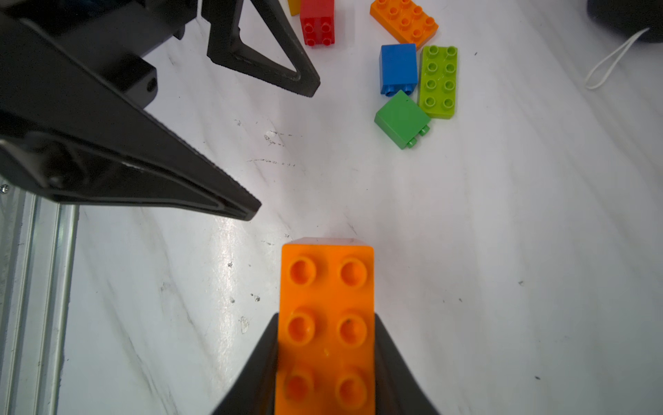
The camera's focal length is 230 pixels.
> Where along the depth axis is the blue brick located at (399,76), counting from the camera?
Maybe 0.212 m.
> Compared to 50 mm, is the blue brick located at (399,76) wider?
no
